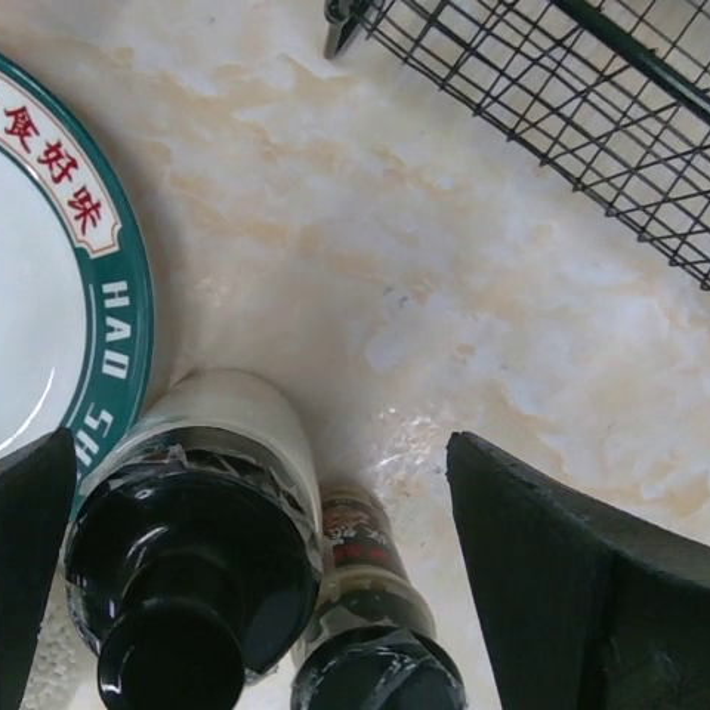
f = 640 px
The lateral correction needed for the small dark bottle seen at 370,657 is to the right.
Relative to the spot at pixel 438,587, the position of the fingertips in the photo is higher.
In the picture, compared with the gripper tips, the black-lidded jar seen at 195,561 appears lower.
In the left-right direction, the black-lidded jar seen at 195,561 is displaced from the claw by 1.2 cm left.
